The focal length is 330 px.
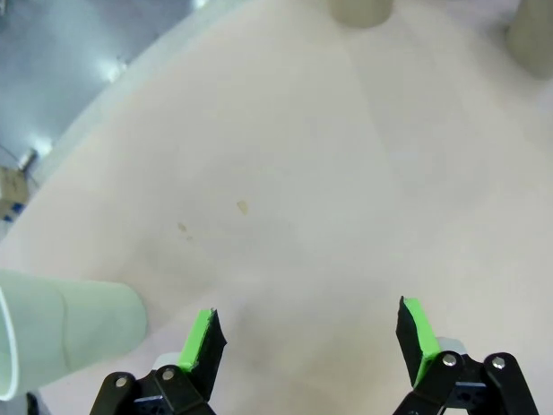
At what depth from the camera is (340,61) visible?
0.912 feet

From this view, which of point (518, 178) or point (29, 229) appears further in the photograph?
point (29, 229)

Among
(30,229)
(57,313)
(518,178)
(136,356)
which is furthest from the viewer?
(30,229)

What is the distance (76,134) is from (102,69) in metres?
0.40

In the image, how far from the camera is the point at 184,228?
0.28 m

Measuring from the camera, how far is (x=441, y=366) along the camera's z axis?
0.265 feet

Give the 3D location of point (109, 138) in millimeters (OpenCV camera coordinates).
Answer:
(-183, -77, 320)

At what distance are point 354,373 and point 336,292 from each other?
6.9cm

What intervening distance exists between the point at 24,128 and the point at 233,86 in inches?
83.28

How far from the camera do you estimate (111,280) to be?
29.0cm

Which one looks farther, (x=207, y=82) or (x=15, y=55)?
(x=15, y=55)

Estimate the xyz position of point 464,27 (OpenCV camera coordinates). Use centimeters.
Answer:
(19.3, -18.6, 25.8)

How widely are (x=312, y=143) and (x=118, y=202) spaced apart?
0.20m

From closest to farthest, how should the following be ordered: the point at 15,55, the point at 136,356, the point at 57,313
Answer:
1. the point at 57,313
2. the point at 136,356
3. the point at 15,55

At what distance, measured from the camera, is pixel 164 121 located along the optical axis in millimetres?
307

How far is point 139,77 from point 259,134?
148.3 centimetres

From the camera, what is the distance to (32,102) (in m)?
1.65

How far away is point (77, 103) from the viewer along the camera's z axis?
1.53 meters

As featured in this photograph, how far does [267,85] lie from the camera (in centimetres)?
28.8

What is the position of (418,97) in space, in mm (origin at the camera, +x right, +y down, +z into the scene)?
(125, -98, 257)

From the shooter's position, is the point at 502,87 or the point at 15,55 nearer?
the point at 502,87

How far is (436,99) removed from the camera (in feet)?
0.83

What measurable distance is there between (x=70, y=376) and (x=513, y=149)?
1.677 ft
